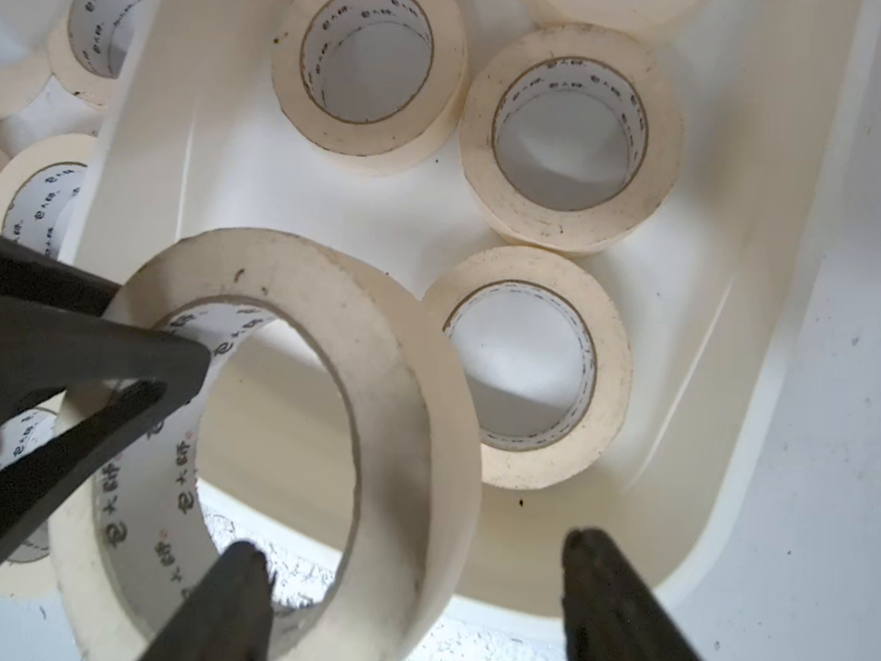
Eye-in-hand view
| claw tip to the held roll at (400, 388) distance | 1.4 inches. |
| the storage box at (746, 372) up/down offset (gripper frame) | Down 2.2 inches. |
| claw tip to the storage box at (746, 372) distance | 7.7 inches. |
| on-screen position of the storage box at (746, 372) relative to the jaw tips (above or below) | Above. |
